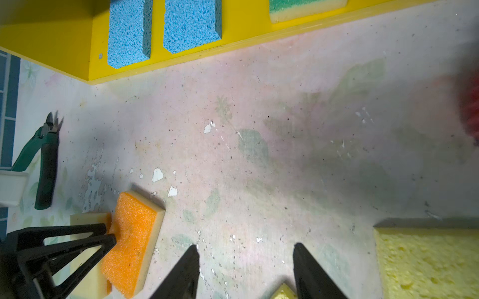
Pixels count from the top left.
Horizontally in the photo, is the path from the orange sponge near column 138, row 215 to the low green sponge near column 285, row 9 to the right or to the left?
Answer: right
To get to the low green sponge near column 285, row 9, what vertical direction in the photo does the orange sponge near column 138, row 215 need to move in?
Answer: up
